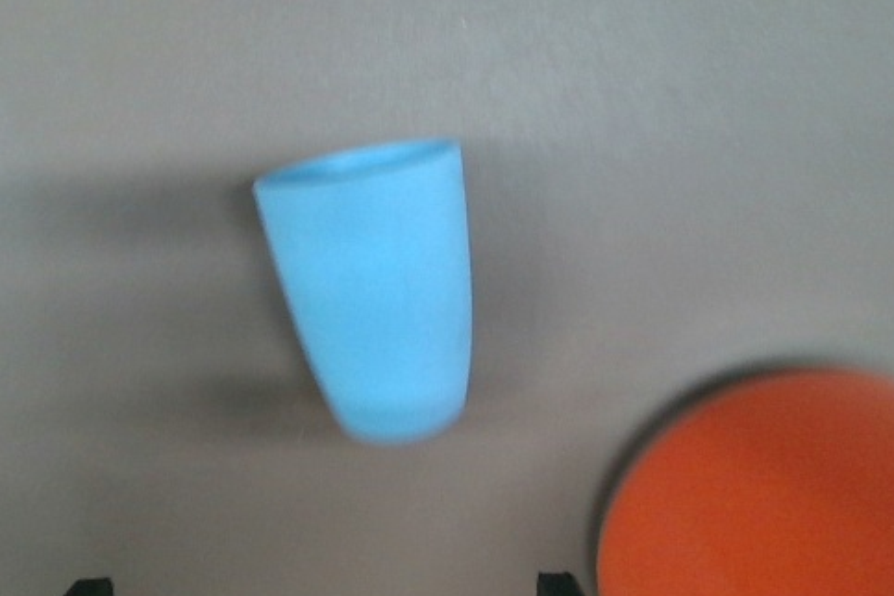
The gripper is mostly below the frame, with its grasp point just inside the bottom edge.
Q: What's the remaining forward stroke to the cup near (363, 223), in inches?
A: Along the tool axis, the cup near (363, 223) sits beyond the tool tip by 3.5in.
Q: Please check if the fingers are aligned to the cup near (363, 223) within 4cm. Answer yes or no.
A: no
